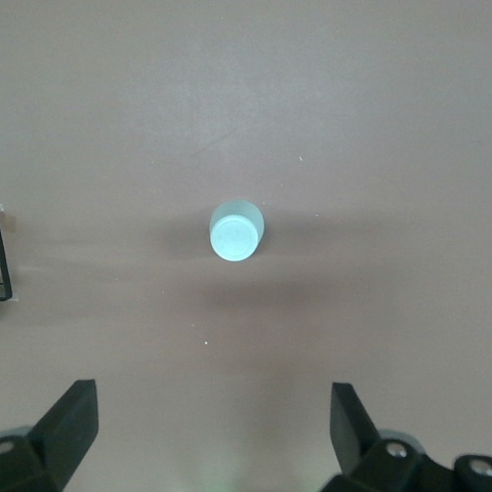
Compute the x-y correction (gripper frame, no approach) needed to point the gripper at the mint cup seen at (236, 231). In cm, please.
Right by 0.4 cm / up by 4.4 cm.

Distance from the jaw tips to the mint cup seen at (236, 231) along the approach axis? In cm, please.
Roughly 30.8 cm.

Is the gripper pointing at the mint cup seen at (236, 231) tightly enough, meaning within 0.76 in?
Nope.

